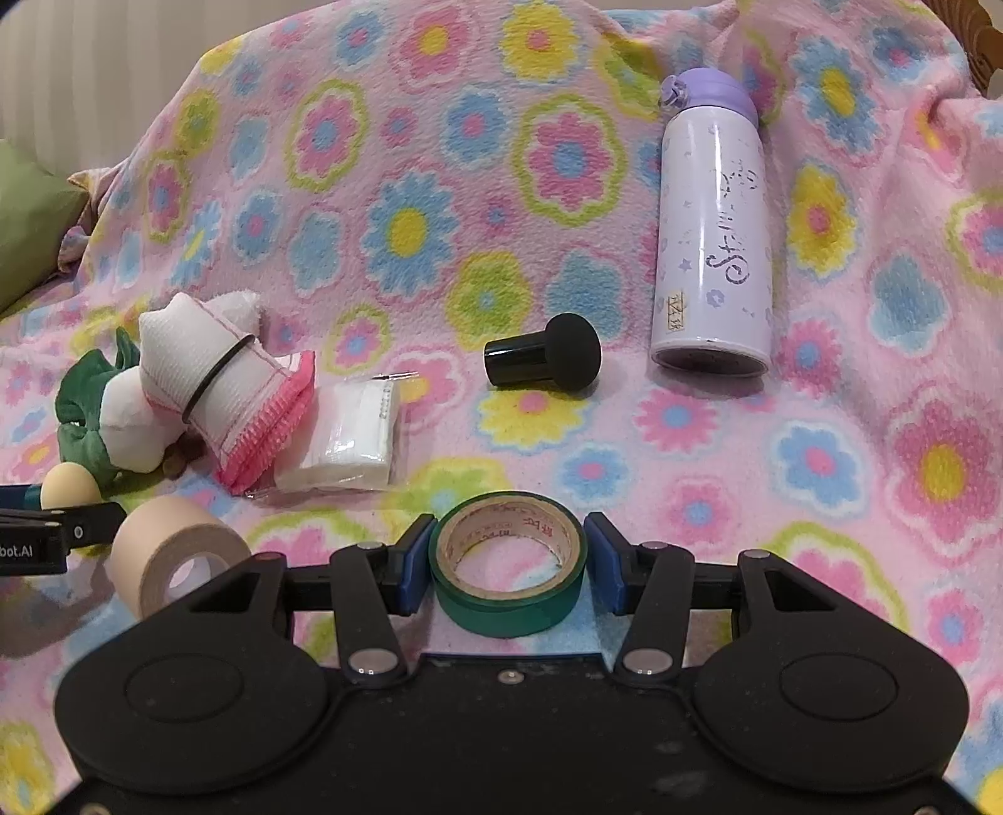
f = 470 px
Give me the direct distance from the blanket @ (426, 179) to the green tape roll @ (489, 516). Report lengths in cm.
21.4
